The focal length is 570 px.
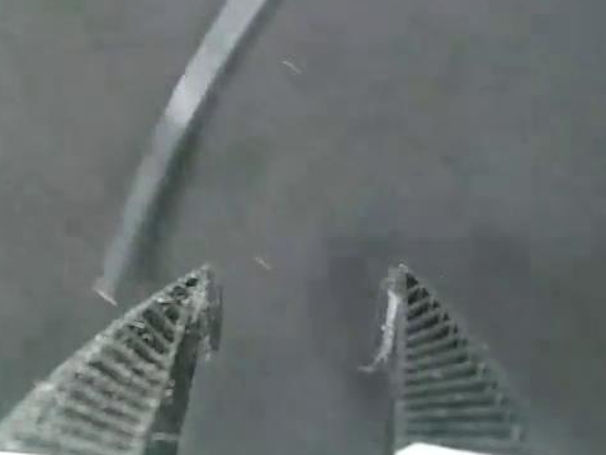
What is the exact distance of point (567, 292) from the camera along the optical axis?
7.17 inches

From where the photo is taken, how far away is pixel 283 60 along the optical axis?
170mm

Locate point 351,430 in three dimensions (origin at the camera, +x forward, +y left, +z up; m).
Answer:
(0.184, -0.015, -0.064)

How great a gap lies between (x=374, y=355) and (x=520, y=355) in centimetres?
4.5

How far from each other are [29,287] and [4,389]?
3.4 cm

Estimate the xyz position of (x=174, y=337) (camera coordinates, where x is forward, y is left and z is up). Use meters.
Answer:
(0.107, 0.024, -0.021)

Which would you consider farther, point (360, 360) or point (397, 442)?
point (360, 360)

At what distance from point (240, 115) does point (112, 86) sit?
0.039 m

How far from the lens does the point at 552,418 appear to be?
0.611ft

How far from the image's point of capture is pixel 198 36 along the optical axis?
0.553 ft

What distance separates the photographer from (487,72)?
17.3 centimetres

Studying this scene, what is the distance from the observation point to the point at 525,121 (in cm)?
17.5

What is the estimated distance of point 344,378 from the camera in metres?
0.183

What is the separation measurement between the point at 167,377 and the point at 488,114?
0.126 metres

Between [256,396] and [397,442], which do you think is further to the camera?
[256,396]

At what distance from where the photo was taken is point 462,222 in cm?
17.9

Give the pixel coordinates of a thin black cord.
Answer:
[202, 90]
